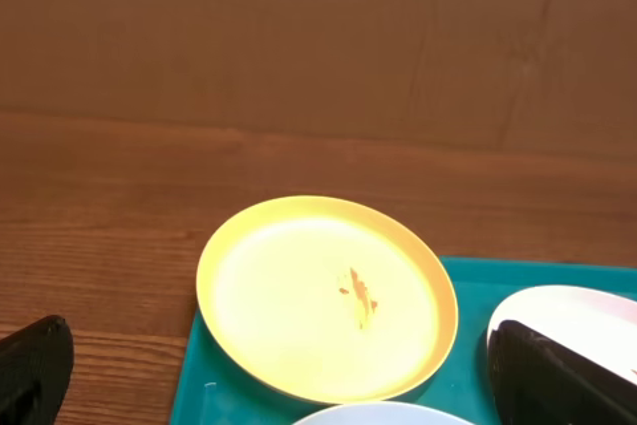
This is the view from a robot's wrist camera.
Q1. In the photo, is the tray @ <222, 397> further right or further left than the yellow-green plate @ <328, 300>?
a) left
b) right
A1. a

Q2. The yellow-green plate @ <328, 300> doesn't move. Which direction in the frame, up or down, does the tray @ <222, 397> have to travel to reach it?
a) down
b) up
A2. b

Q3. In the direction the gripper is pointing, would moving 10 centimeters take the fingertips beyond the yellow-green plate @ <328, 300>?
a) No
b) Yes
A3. a

